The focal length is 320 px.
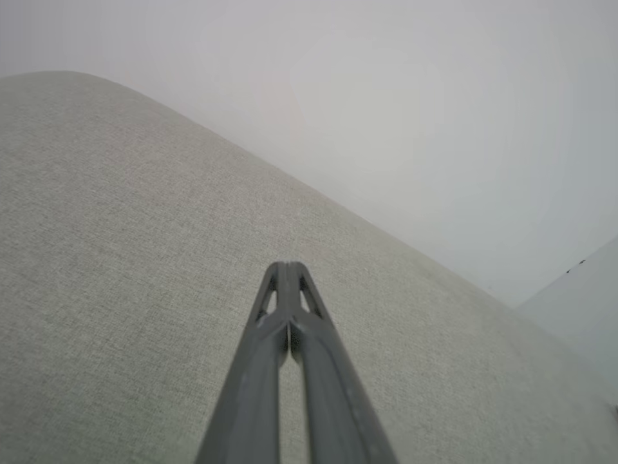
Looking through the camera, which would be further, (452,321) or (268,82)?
(268,82)

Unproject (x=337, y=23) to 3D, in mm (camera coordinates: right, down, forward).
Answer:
(43, -330, 495)

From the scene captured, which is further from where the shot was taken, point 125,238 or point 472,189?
point 472,189

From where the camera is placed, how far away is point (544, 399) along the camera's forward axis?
1.241 ft

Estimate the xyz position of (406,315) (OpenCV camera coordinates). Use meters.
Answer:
(0.100, 0.086, 0.343)

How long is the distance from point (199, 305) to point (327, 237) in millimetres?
188

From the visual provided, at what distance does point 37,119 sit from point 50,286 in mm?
208

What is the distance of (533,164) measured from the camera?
0.629 metres

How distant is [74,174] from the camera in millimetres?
252

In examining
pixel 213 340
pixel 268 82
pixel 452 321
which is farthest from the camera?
pixel 268 82

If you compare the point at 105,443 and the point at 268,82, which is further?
the point at 268,82

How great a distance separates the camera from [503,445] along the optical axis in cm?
28.6

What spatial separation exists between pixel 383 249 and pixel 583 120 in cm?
46.0

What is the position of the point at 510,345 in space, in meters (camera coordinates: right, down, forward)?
(0.257, 0.146, 0.429)

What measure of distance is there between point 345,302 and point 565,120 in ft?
1.845

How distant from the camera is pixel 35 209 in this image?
0.688ft

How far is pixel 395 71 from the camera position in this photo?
53.5cm

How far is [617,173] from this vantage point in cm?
63.4

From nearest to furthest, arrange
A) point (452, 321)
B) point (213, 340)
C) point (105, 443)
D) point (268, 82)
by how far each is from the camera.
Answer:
point (105, 443) → point (213, 340) → point (452, 321) → point (268, 82)

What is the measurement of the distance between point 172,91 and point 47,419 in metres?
0.569

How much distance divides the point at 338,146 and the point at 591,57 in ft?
1.387

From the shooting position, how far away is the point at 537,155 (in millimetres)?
617

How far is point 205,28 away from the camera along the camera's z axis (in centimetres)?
51.4
